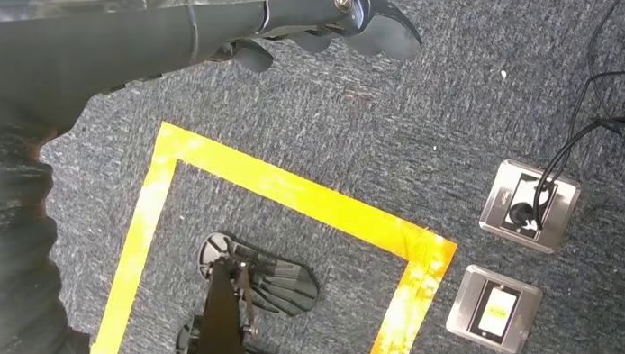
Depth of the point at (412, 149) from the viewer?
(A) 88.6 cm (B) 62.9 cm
(B)
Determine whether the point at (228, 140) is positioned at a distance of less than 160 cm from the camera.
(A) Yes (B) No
(A)
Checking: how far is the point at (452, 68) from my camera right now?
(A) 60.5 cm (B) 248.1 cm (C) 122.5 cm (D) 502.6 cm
(A)
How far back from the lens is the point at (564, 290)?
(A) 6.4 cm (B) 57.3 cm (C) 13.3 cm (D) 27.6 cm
(B)
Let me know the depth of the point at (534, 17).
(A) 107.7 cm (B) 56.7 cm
(B)
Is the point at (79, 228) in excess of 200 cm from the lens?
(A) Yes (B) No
(B)
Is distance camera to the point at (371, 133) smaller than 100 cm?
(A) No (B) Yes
(B)
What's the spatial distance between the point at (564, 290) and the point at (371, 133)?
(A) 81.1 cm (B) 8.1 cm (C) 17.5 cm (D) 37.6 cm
(D)
